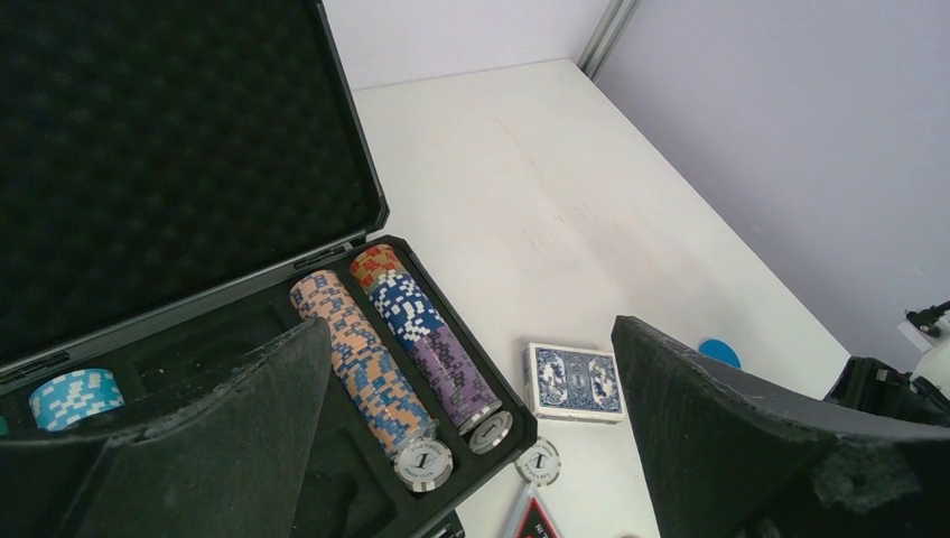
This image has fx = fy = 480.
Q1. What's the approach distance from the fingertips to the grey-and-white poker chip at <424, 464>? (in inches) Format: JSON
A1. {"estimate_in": 1.0}

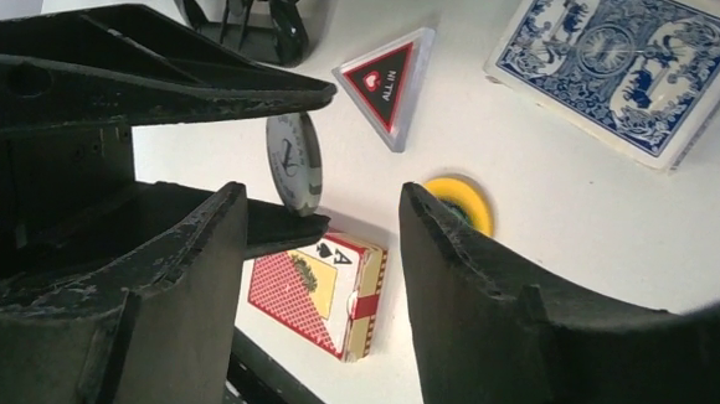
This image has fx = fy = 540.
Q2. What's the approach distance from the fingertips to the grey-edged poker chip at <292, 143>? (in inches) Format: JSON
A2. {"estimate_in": 0.8}

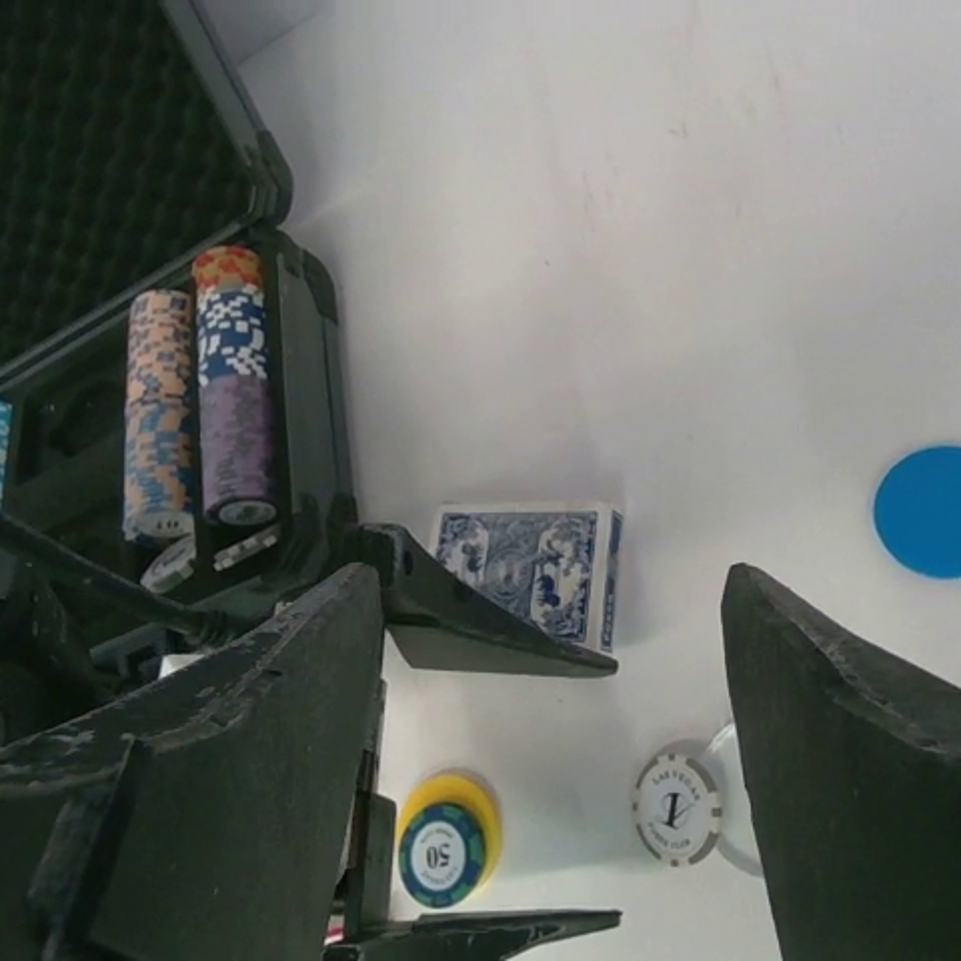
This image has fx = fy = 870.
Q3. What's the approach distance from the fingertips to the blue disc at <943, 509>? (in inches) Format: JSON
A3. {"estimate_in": 4.4}

